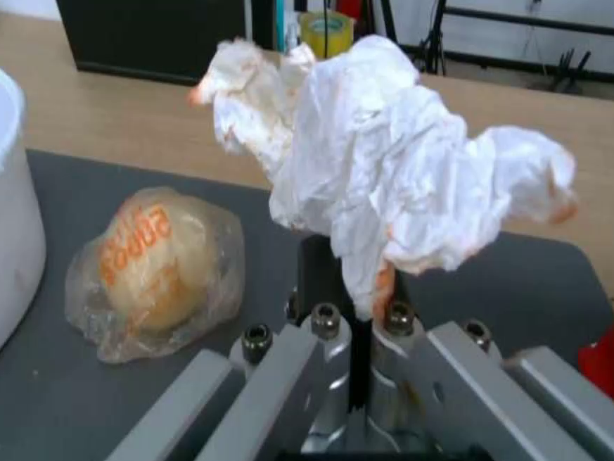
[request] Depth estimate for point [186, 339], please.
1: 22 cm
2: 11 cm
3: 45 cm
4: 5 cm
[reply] 1: 22 cm
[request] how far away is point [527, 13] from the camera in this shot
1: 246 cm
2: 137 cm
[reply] 1: 246 cm
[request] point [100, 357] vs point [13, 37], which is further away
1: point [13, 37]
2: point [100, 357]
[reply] 1: point [13, 37]
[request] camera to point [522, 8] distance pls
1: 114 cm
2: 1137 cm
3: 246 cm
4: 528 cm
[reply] 3: 246 cm
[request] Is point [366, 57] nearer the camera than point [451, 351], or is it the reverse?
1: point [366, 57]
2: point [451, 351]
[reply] 2: point [451, 351]
